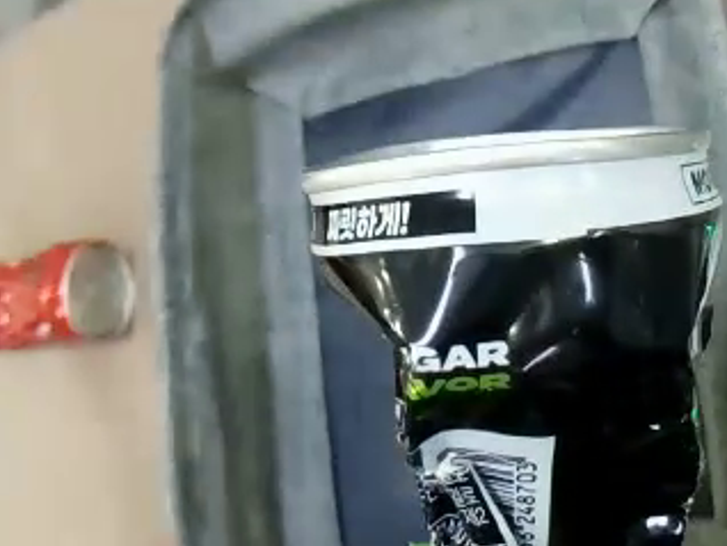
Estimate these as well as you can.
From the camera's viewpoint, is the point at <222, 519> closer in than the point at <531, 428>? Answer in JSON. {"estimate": false}
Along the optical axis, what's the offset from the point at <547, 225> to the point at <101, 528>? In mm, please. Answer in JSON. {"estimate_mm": 328}
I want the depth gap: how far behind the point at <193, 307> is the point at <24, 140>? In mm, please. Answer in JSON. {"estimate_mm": 172}
